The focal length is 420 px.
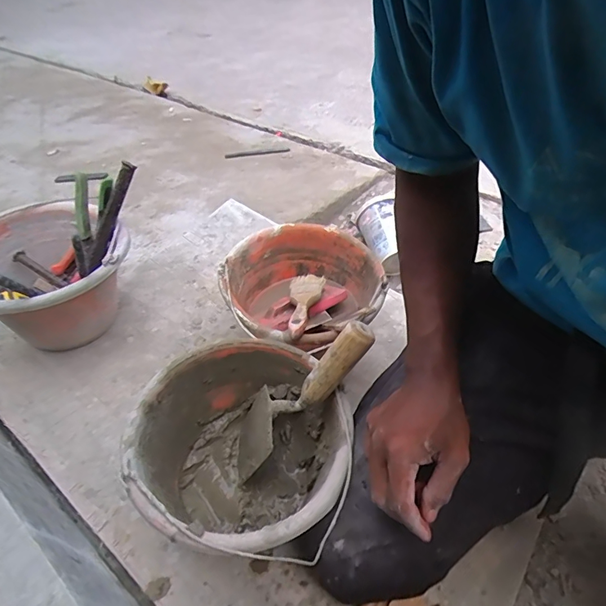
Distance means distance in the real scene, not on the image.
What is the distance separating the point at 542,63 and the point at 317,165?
3.402ft

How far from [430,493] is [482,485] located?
74 millimetres

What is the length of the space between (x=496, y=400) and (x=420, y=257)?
0.154m

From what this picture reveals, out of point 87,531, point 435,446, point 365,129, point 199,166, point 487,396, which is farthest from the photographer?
point 365,129

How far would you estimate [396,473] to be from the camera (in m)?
0.350

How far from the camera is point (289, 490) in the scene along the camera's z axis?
534mm

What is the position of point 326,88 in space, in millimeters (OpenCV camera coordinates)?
(90, -805, 1588)

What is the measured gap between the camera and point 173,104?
1.668 meters

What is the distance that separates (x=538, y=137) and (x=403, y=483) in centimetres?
27.2

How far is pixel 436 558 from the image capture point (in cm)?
40.4

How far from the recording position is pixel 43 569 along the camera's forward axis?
33.5cm

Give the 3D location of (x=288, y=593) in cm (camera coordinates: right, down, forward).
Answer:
(-1.7, 33.0, 48.0)

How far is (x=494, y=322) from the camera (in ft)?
1.397

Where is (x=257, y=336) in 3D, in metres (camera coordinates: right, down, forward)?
(-0.060, 0.045, 0.563)

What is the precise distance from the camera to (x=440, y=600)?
47.8 cm

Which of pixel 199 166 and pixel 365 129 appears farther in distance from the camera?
pixel 365 129

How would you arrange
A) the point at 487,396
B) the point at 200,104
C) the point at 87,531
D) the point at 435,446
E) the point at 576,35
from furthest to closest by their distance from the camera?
the point at 200,104
the point at 87,531
the point at 487,396
the point at 435,446
the point at 576,35

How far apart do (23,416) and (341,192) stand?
0.826 metres

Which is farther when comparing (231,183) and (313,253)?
(231,183)

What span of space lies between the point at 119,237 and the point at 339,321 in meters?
0.367

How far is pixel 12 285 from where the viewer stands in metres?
0.534

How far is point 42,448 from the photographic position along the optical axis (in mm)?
575

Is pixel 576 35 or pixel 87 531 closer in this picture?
pixel 576 35
